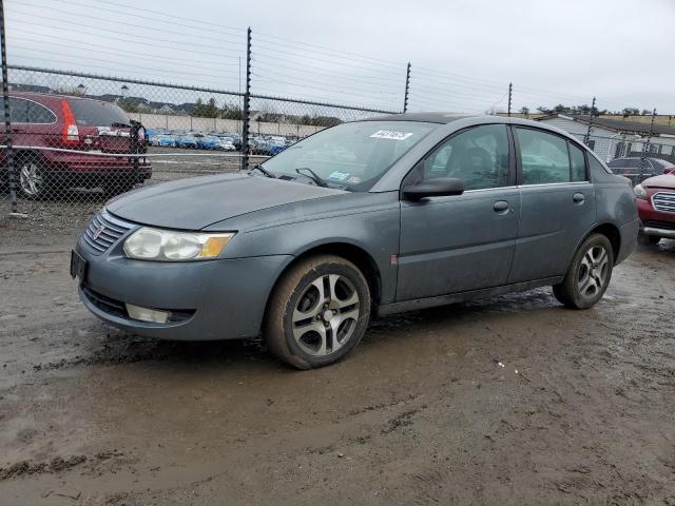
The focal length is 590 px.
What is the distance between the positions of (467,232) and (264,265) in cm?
161

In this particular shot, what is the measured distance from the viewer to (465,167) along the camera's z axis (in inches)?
168

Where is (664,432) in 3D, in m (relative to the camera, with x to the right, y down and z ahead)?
(1.74, 0.96, 3.13)

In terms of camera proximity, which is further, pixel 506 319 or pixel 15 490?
pixel 506 319

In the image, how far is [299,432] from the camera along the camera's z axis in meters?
2.88

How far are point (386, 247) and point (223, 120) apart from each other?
818 centimetres

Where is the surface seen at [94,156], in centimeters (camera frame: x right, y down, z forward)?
(-351, -139, 851)

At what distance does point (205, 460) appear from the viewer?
2604 millimetres

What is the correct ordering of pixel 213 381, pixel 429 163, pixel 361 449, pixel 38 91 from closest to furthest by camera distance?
pixel 361 449, pixel 213 381, pixel 429 163, pixel 38 91

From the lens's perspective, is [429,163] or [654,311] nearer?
[429,163]

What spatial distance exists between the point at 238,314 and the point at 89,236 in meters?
1.16

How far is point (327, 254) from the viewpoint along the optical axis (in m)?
3.54

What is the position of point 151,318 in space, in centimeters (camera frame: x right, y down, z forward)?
(-101, 36, 319)

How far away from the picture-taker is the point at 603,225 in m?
5.25

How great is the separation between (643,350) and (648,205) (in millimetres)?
5323

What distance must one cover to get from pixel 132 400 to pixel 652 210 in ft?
27.1

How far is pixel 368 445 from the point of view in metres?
2.80

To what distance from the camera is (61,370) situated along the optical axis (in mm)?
3379

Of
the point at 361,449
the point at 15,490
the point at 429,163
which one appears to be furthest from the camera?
the point at 429,163

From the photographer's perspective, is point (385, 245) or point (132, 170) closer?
point (385, 245)

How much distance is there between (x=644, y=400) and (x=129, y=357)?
3.12 metres

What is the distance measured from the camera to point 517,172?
14.9 ft

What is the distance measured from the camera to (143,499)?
2316mm
